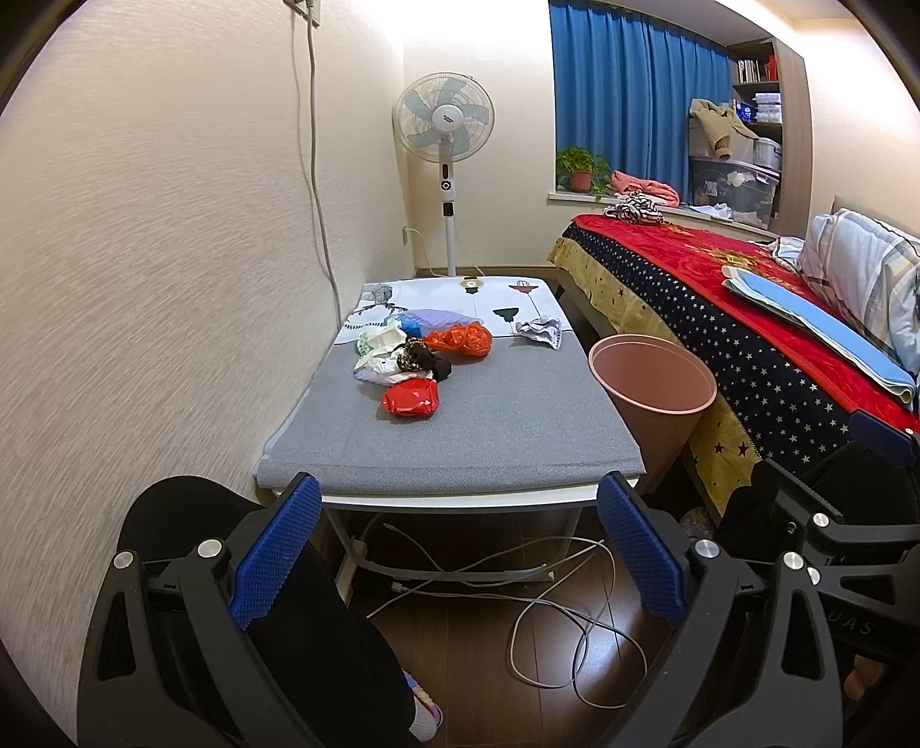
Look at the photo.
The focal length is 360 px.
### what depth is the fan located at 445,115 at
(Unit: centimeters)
116.7 cm

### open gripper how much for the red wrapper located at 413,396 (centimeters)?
7.6 cm

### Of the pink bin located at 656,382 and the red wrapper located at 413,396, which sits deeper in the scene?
the pink bin

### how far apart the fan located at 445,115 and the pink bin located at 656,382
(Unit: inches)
50.5 in

